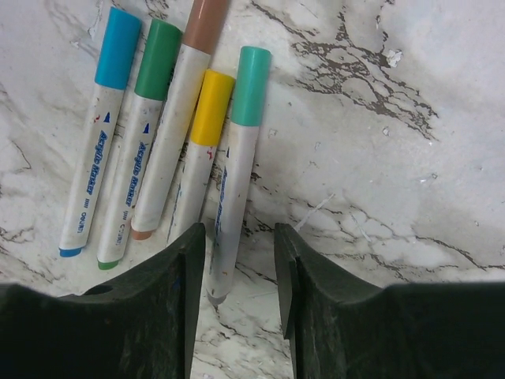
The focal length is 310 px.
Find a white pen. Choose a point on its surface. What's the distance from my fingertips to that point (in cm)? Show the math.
Where the fingertips would meet: pixel (239, 229), depth ~ 14.9 cm
White pen: pixel (163, 39), depth ~ 12.3 cm
Forward = object depth - fingertip depth = 12.3 - 14.9 = -2.6 cm
Right of the fingertips ~ -2.9 cm
Down from the fingertips ~ -7.9 cm
Straight-line distance = sqrt(forward**2 + right**2 + down**2) = sqrt((-2.6)**2 + (-2.9)**2 + (-7.9)**2) = 8.8 cm
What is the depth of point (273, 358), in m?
0.178
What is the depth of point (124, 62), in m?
0.129
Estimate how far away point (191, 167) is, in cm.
13.9
